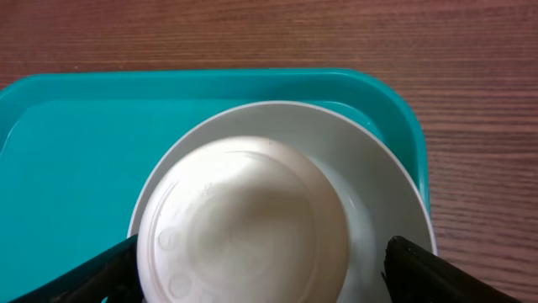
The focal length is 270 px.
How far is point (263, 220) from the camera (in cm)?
7.6
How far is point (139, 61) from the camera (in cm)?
20.7
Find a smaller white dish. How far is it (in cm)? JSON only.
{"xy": [244, 236], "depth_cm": 7.6}
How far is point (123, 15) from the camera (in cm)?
22.6
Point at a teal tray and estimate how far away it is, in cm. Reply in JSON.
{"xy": [92, 125], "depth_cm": 19.5}
